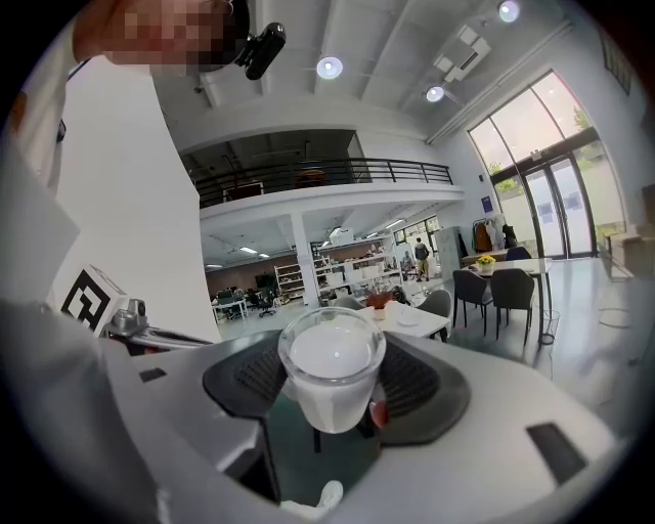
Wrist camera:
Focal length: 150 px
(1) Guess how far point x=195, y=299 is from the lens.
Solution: 89 centimetres
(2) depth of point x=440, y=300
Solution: 114 centimetres
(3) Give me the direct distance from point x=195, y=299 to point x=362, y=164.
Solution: 449 centimetres
